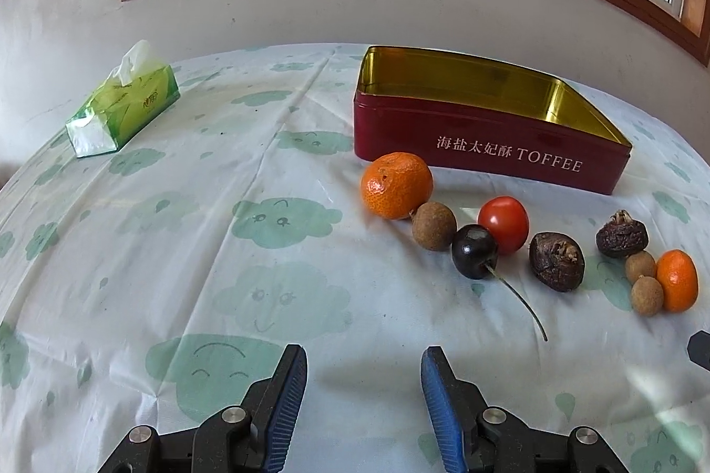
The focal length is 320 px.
- Find a brown longan. Give the pixel, then the depth in cm. Write "none" for anything that's not in the picture.
- column 433, row 225, 15.9cm
- The green tissue pack seen at column 122, row 103 — depth, in cm? Write "none" for anything that's not in the picture.
- ~24.4cm
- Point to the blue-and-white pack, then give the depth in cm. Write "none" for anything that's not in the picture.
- none
- Locate a mandarin and estimate the distance from the camera (cm). Write "none" for anything that's not in the picture.
- column 395, row 185, 16.3cm
- Is there a dark cherry in this image?
- yep
